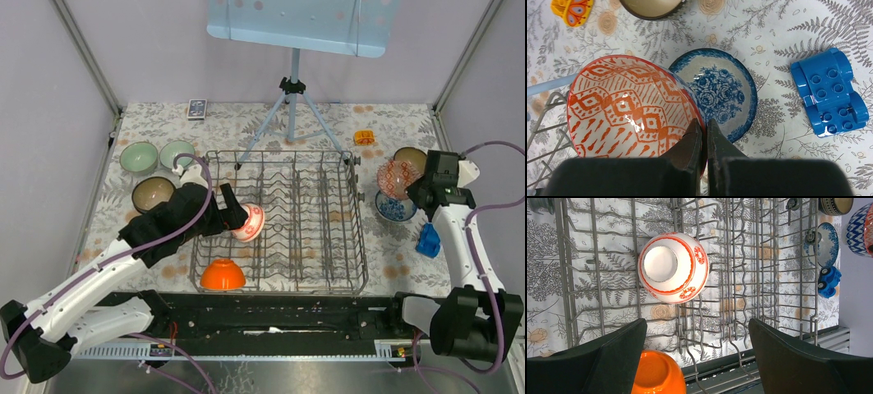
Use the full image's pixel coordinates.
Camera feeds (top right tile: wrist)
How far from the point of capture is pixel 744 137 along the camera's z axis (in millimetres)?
283

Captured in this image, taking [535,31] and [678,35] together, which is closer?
[678,35]

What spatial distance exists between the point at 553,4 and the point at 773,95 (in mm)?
360

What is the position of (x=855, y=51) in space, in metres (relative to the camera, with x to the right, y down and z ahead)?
(0.177, -0.053, 0.218)

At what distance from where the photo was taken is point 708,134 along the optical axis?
0.11m

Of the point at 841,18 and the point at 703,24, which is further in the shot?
the point at 703,24

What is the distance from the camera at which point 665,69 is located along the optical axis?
0.14 m

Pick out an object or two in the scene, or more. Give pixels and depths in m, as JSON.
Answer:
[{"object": "blue toy block", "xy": [831, 94], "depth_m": 0.203}, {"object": "red-patterned bowl", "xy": [629, 103], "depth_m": 0.184}, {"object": "blue-and-white bowl", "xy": [725, 89], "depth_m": 0.266}]

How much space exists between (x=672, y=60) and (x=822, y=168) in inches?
11.25

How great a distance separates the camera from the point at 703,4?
27.1 centimetres

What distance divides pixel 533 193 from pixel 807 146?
569 mm

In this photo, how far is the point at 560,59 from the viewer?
38.7cm

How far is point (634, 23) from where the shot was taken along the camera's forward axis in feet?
1.03

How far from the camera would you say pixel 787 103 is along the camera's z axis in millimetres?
254

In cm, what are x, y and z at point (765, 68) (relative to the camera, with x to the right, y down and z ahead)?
(8.5, -3.9, 25.6)

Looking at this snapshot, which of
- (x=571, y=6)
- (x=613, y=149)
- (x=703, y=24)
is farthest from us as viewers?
(x=571, y=6)

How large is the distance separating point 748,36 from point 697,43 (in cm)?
7.2

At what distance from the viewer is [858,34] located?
21.5cm
